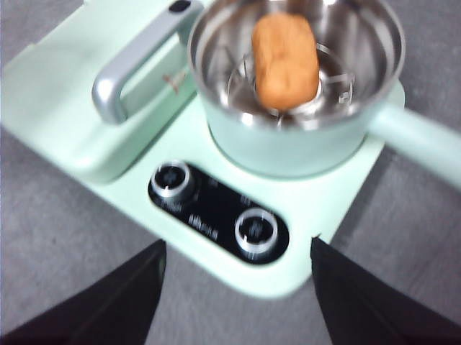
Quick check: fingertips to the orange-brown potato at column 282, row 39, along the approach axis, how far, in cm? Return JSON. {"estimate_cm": 16.4}
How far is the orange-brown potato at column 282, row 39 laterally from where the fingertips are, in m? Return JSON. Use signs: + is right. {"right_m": 0.035}
